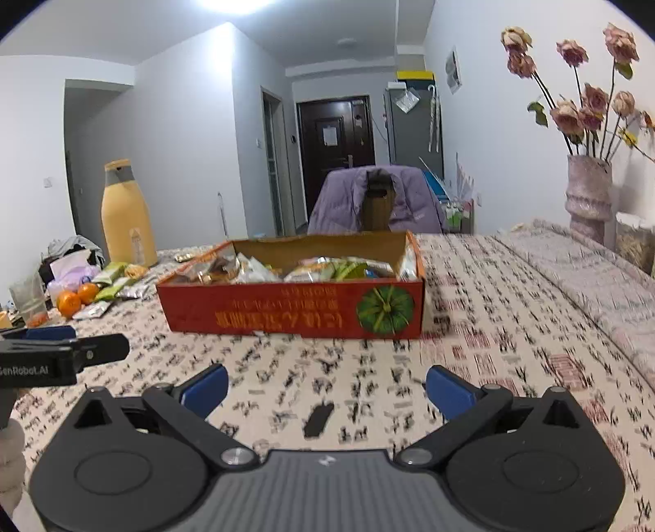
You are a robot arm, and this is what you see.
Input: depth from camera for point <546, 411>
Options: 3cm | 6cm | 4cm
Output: 6cm
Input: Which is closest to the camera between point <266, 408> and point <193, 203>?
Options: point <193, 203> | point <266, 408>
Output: point <266, 408>
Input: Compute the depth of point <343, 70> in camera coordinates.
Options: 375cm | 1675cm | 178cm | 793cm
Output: 375cm
